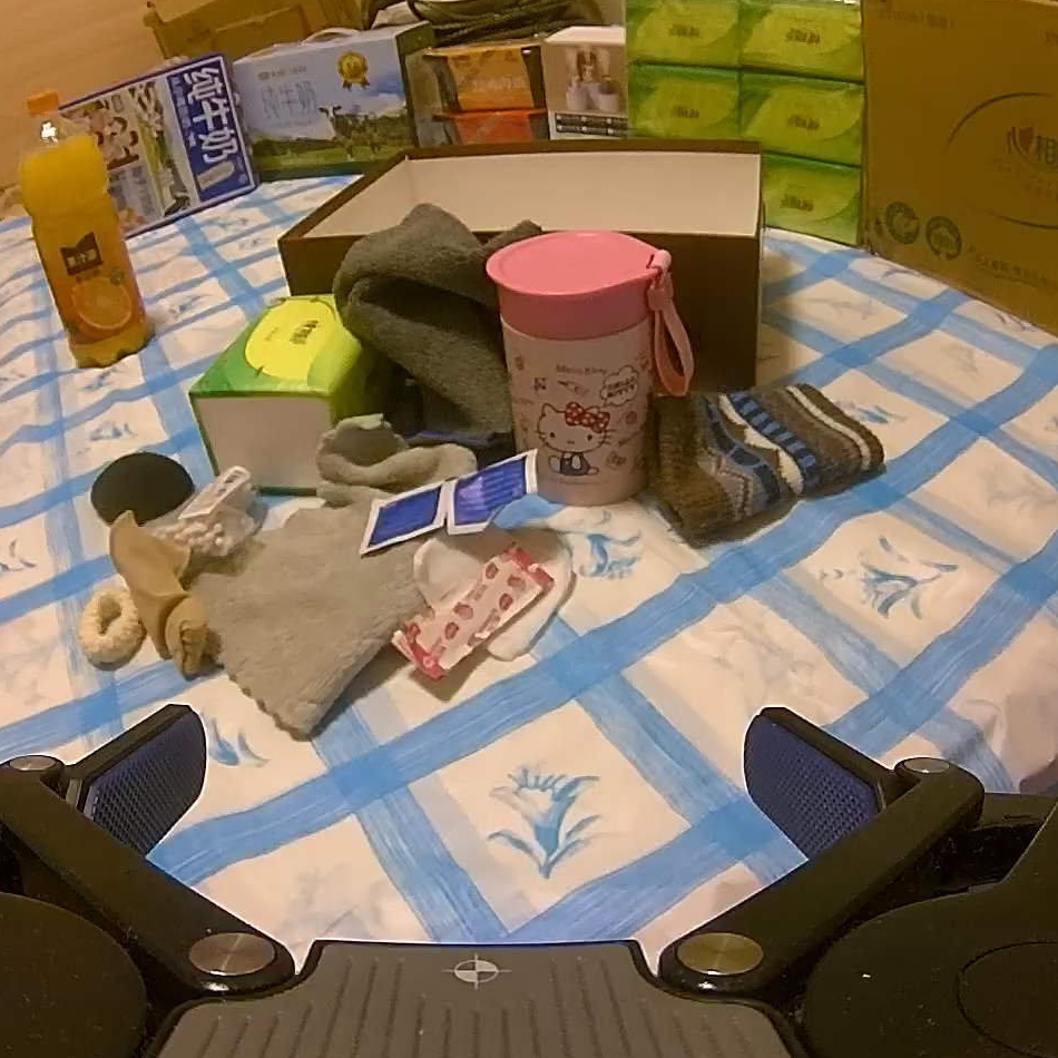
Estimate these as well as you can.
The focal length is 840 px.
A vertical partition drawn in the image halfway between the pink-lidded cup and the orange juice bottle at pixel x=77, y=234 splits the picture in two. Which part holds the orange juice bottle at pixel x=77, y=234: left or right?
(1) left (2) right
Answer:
(1) left
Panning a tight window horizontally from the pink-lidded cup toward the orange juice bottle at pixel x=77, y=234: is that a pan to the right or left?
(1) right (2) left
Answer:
(2) left
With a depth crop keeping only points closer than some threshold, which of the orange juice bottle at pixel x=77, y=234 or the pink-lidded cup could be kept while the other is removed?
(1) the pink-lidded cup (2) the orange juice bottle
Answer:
(1) the pink-lidded cup
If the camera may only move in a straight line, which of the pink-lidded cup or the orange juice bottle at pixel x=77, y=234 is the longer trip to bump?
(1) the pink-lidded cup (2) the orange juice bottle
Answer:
(2) the orange juice bottle
